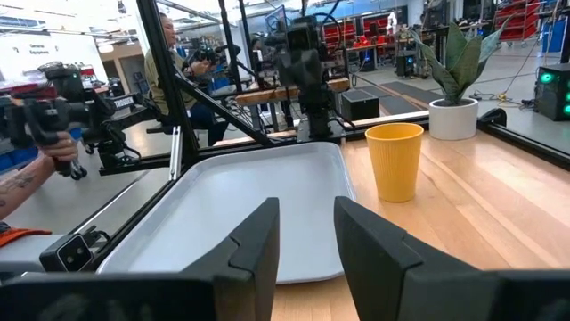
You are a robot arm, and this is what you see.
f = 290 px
Q1. Say the depth of the spot at x=212, y=211. [mm] Leave out the unit.
A1. 517

Q2. Tell me how far into the scene the spot at x=379, y=252 sits, measured from the camera. [mm] Leave out the unit.
A2. 70

Q3. what is distance of the spot at x=94, y=246 to the camera
[mm] Leave out the unit.
A3. 450

Q4. Give the depth of the spot at x=88, y=17 relative to the camera. [mm] Leave out the unit.
A4. 3818

Q5. Say the depth of the spot at x=393, y=46. [mm] Leave out the unit.
A5. 4872

Q6. From the spot at x=94, y=246, how far is the spot at x=379, y=252, in mm? Leave out the unit.
A6. 510

